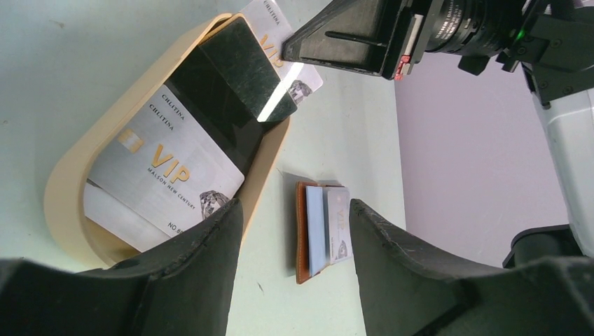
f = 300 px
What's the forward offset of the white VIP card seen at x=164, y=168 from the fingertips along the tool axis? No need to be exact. 27 mm
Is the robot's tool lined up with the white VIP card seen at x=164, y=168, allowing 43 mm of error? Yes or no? no
